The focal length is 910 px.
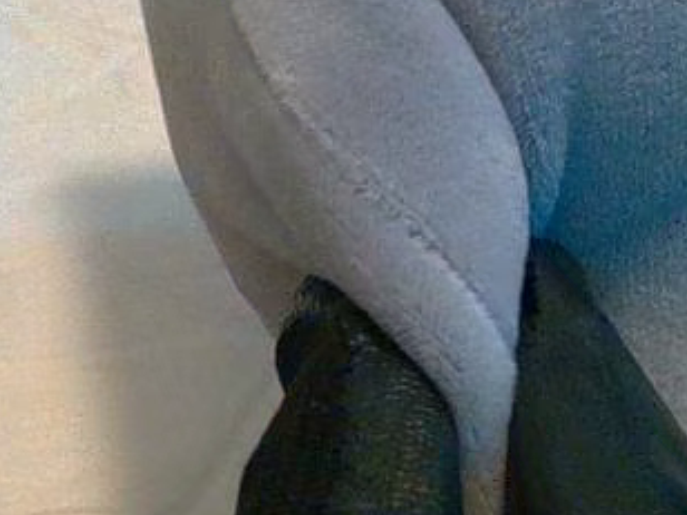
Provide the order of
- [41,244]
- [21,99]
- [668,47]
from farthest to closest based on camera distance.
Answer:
[21,99] > [41,244] > [668,47]

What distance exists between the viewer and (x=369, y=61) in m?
0.08

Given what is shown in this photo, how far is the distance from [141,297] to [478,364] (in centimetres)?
31.4

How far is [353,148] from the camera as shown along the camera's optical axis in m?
0.08

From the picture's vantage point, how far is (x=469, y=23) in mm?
85

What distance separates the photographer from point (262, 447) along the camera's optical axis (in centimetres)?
6.8

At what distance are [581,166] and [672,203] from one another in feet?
0.03

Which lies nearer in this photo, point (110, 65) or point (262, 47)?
point (262, 47)

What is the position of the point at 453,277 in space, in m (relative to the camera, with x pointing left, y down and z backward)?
(-0.009, 0.002, -0.071)

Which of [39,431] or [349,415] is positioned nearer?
[349,415]

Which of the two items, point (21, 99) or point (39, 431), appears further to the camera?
point (21, 99)

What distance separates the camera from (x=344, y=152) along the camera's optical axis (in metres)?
0.08

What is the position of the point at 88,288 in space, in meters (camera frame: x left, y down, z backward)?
(0.102, 0.012, -0.366)

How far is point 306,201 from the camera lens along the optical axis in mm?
77

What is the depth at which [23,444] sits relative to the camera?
30.4cm

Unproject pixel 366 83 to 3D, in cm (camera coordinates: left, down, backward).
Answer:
(-0.2, -1.5, -7.8)

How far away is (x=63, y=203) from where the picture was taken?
0.41m

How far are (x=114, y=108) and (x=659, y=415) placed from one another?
441 mm

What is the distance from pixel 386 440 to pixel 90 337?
299 millimetres

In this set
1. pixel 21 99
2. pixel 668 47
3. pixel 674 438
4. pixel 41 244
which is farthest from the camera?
pixel 21 99

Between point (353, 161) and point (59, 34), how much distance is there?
1.638ft

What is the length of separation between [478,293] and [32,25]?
1.700ft

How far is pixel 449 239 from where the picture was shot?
0.238 ft
